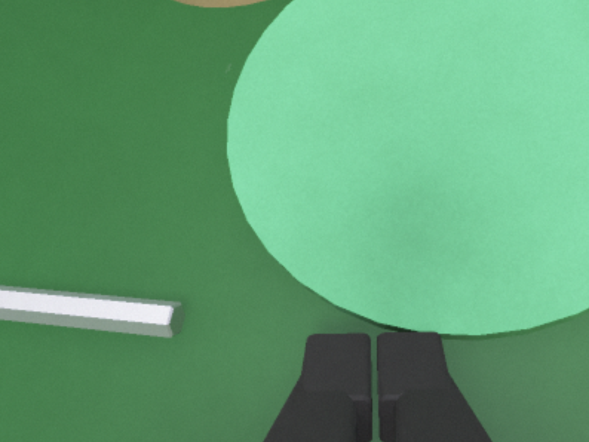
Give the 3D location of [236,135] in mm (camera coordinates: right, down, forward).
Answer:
(-12, -18, 127)

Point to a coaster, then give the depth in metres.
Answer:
[472,134], 0.112 metres

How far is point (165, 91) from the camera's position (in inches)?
5.63

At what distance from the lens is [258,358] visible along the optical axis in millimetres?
109

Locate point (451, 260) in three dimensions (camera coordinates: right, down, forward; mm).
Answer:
(28, 7, 103)

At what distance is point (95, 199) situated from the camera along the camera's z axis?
0.134 metres

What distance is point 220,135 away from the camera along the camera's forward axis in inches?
5.24

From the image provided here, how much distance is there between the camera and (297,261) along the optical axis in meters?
0.111

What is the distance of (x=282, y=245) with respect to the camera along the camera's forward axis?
11.3 centimetres

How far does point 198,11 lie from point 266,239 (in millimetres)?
71

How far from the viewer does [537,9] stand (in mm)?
120

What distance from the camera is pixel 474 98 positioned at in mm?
115
